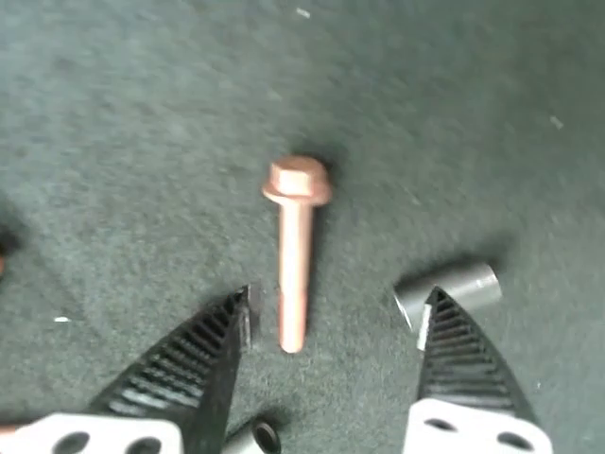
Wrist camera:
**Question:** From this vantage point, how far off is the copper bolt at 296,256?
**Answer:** approximately 14.6 centimetres

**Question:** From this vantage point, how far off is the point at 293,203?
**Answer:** approximately 13.9 centimetres

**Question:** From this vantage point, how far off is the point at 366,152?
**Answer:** approximately 13.8 centimetres

